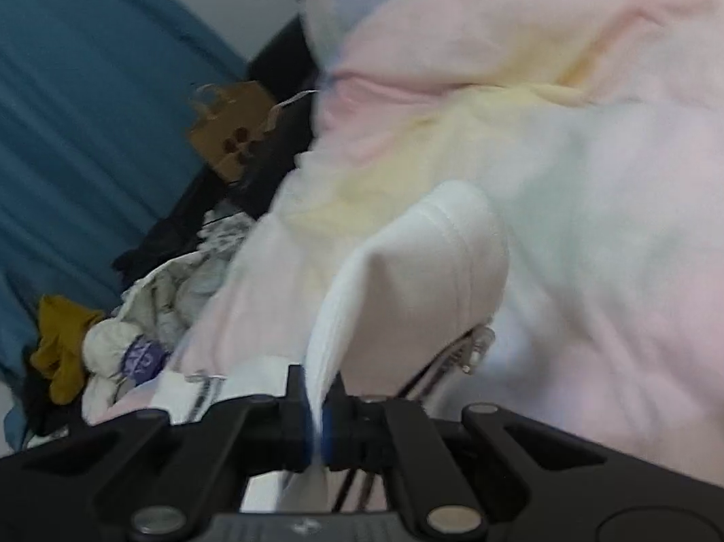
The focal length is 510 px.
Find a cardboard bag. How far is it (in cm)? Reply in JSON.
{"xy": [229, 129], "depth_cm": 148.1}
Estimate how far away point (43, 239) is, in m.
1.424
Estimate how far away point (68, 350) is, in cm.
111.3
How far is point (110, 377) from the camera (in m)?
1.034
